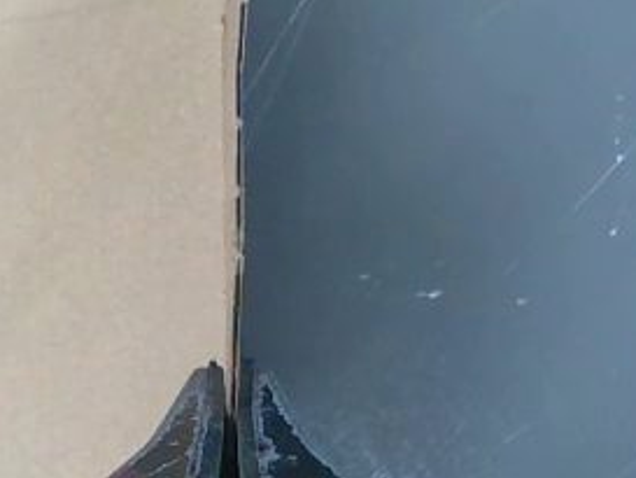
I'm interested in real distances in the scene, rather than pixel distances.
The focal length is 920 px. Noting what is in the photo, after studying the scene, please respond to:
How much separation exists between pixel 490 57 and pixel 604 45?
0.107 ft

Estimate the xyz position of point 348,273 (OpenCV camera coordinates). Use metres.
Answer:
(0.008, 0.010, 0.253)

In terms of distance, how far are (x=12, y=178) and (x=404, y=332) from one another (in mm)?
113

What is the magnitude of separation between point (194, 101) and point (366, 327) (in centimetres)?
7.7

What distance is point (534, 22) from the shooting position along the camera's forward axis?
261 millimetres

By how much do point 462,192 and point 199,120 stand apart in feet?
0.248

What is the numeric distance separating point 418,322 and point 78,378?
9.3 cm

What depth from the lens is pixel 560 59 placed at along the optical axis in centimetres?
26.1

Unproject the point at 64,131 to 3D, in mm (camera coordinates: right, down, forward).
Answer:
(-66, -28, 234)

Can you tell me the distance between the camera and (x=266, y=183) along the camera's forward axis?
0.826ft

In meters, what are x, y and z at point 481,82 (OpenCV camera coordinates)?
(0.045, -0.043, 0.259)

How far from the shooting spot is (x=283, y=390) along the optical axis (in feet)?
0.822

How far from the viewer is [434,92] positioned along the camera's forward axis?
0.844ft

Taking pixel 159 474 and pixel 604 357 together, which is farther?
pixel 604 357

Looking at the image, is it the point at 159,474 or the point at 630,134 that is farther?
the point at 630,134

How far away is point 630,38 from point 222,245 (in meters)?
0.129

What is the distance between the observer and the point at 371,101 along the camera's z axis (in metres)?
0.255

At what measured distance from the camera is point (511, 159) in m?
0.259

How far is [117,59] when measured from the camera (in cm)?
23.6

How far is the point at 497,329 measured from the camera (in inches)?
10.12
